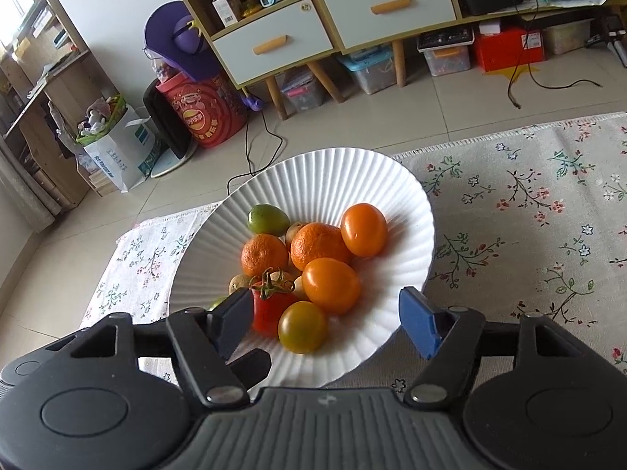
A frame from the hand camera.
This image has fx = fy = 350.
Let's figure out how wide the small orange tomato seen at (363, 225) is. 2.8 cm or so.
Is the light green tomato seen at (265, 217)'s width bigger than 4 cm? no
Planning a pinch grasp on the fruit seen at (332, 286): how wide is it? Around 3.5 cm, I'd say.
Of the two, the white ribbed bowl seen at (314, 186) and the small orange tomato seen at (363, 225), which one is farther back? I think the white ribbed bowl.
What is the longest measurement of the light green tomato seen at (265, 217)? I'd guess 3.3 cm.
